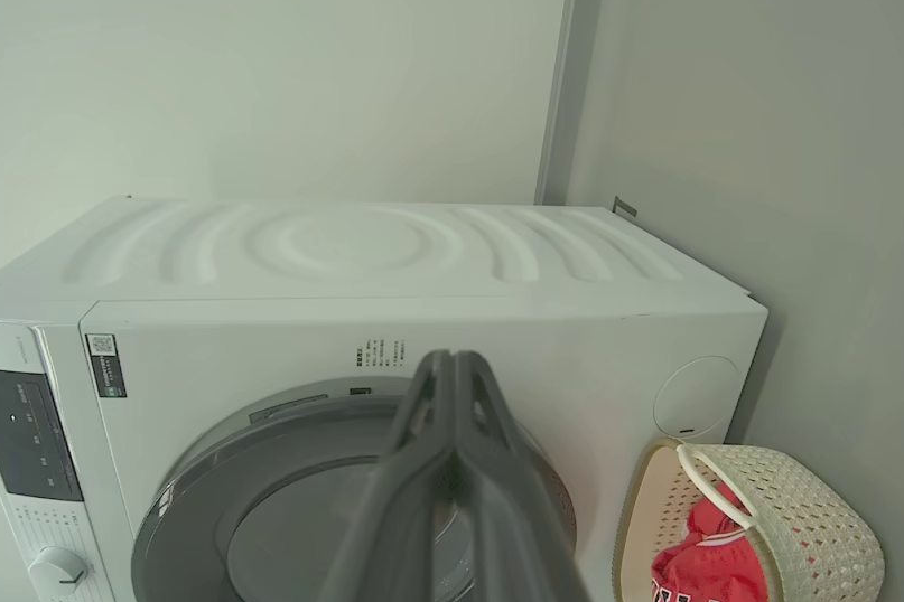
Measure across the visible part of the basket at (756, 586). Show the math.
Real size ≈ 25.9 cm
Edges: (614, 575), (876, 596)
Size in pixels = √((876 − 614)² + (596 − 575)²) = 263 px
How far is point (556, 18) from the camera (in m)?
0.96
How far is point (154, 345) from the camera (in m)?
0.51
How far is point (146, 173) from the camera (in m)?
1.01
